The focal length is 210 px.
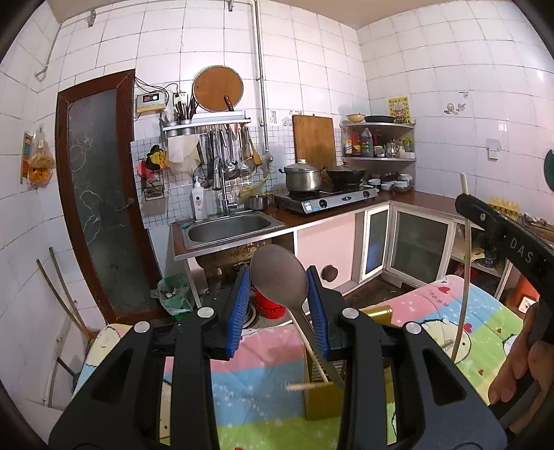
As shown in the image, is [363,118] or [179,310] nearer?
[179,310]

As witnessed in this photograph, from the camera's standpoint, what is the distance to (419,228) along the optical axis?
1.33 m

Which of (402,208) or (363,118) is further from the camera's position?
(363,118)

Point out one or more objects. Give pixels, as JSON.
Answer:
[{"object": "glossy wall tiles", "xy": [491, 69]}]

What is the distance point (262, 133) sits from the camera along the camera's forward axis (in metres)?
1.49

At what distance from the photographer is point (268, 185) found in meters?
1.59

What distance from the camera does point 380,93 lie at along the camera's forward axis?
1.82 metres

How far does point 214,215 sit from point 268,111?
2.907 feet

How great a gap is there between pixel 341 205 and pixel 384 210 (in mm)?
458

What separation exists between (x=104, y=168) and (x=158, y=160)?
481 mm

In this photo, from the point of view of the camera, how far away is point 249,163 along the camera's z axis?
1439mm

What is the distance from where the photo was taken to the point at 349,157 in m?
1.87

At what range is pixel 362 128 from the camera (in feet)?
5.88

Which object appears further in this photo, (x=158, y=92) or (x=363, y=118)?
(x=363, y=118)

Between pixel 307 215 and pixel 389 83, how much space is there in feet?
5.85

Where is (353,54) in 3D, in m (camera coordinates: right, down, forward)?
(0.857, -1.862, 1.756)

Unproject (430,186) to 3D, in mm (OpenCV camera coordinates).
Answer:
(1458, -321, 1642)

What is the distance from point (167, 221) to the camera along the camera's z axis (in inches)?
52.46
